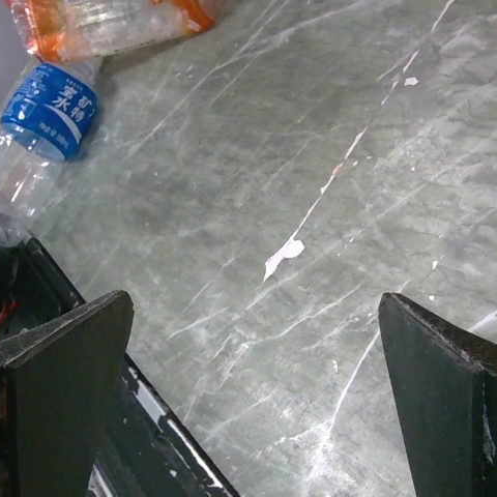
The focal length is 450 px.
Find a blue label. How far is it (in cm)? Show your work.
Pixel: (53, 103)
Edge pixels: (37, 137), (70, 76)
Size in pixels = sqrt((70 - 37)**2 + (137 - 76)**2) = 69 px
Actual size ~ 6.5 cm
Depth = focal length * actual size / size in pixels = 450 * 6.5 / 69 = 42.4 cm
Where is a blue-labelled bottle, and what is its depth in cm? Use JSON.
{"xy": [4, 192], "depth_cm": 46.7}
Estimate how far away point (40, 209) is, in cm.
44.5
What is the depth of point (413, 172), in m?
0.254
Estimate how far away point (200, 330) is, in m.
0.295
